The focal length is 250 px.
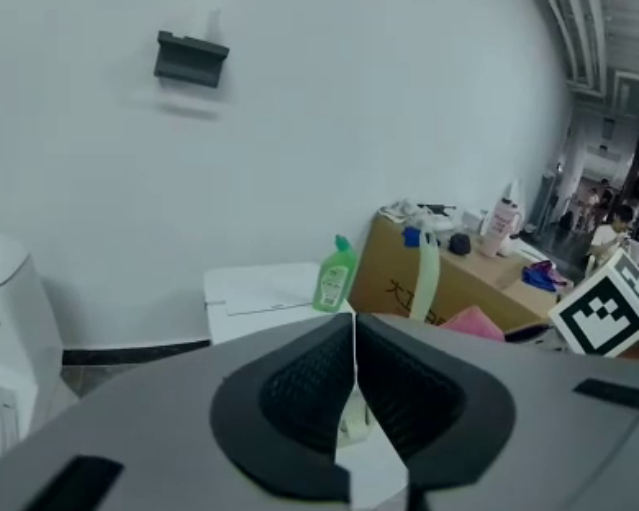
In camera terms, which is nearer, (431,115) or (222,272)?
(222,272)

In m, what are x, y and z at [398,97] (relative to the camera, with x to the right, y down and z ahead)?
(0.289, -0.582, 0.758)

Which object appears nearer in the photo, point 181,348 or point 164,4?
point 164,4

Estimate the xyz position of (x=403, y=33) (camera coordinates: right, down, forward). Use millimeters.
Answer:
(284, -777, 613)

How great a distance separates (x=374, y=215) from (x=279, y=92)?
62.3cm

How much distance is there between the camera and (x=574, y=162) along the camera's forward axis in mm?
2538

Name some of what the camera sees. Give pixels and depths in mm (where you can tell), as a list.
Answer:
- brush handle (425, 274)
- cloth (479, 325): 253 mm

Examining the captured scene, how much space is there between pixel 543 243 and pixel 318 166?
3.165m

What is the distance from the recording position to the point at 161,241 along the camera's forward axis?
2.198ft

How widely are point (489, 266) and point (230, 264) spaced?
907 millimetres

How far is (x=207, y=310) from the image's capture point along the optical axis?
1.877 ft

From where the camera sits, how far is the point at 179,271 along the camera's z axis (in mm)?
743

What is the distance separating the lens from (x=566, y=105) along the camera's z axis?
5.346ft

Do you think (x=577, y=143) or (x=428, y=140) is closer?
(x=428, y=140)

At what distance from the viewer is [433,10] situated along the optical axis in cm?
58.7

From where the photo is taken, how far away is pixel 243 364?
79 mm

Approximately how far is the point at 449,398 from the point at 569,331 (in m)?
0.166

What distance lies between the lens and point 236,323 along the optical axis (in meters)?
0.564
